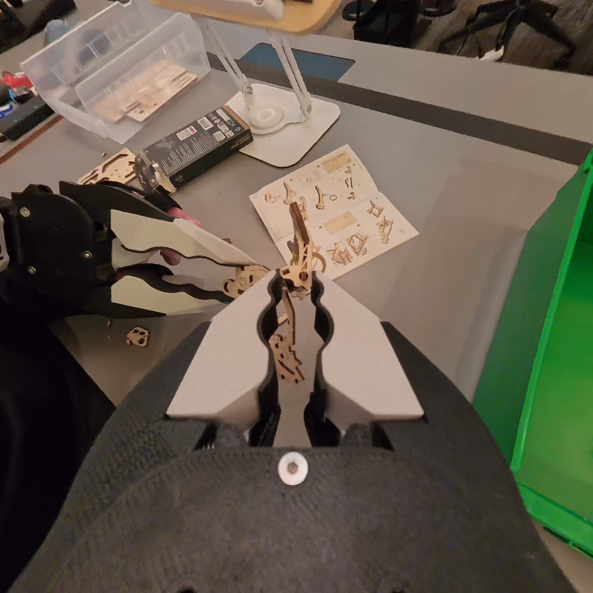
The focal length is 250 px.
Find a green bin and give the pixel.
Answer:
(552, 321)

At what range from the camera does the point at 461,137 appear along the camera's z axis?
0.367 meters

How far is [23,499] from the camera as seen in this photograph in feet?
0.758

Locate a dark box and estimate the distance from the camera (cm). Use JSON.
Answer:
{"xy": [199, 141], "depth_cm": 41.2}

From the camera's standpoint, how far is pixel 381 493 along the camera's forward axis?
46 mm

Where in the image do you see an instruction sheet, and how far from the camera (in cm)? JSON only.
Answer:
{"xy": [333, 211], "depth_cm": 34.4}

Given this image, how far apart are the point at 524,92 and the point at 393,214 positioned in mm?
307

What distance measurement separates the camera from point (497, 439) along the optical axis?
6.30 inches

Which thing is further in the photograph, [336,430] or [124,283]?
[336,430]

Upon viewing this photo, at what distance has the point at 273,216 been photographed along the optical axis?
344 mm

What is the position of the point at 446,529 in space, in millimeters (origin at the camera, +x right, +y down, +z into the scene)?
(25, 39, 42)

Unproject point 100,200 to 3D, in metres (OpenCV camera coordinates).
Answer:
(-0.130, -0.064, 0.165)

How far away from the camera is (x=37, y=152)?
0.526 meters

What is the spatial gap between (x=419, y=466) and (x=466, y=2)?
2.900 m

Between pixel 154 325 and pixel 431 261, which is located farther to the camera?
pixel 154 325

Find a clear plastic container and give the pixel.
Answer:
(112,80)

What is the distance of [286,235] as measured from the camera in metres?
0.341

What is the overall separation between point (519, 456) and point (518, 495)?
0.411 feet

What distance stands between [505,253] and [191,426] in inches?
14.15

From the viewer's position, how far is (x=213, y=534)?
41 mm

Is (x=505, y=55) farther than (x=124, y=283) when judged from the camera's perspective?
Yes
